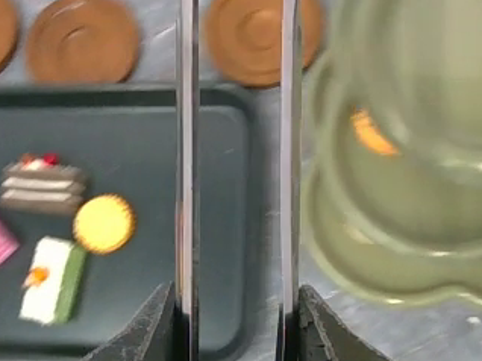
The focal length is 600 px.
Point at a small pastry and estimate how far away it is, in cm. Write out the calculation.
Pixel: (103, 225)
Endpoints: (83, 245), (127, 201)
Apparent size = √((127 - 83)² + (245 - 201)²) = 62 px
Real size ≈ 5.3 cm
Distance from the camera = focal length · real size / apparent size = 600 · 5.3 / 62 = 51.3 cm
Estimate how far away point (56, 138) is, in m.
0.545
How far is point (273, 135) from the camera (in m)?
0.518
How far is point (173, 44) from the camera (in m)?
0.549
